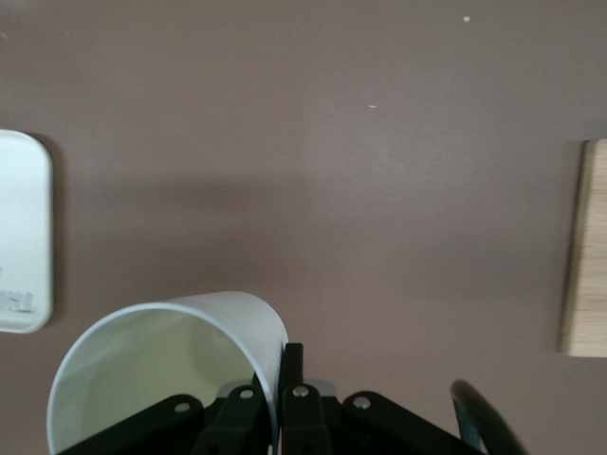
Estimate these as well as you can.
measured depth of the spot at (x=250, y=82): 0.375 metres
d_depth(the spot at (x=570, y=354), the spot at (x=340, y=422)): 0.298 metres
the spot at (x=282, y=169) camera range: 0.388 metres
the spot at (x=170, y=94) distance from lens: 0.377 metres
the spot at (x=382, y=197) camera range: 0.392 metres
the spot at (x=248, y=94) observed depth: 0.377 metres
